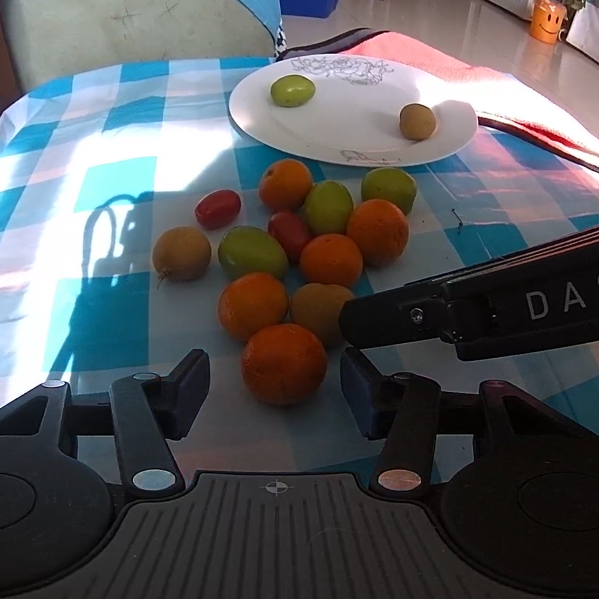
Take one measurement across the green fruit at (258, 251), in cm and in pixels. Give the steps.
Actual span: about 3.2 cm
Edge pixels: (218, 253), (284, 251)
Apparent span = sqrt((284 - 218)^2 + (253 - 251)^2) = 66 px
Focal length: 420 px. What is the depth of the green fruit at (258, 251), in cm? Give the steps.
Distance from the camera = focal length * actual span / apparent span = 420 * 3.2 / 66 = 20.4 cm
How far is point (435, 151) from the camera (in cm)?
27.2
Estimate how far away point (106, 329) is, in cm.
19.2
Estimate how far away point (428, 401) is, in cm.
8.7
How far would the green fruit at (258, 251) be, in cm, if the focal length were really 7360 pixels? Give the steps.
Distance from the camera = focal length * actual span / apparent span = 7360 * 3.2 / 66 = 356.8 cm
